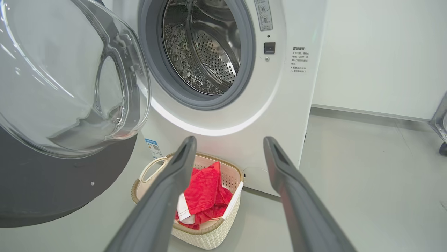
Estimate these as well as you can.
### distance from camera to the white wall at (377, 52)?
0.701 metres.

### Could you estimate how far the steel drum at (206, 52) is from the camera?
0.785 metres.

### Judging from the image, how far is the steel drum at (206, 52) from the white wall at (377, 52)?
0.743 metres.

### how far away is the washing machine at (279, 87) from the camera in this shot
0.352 metres.

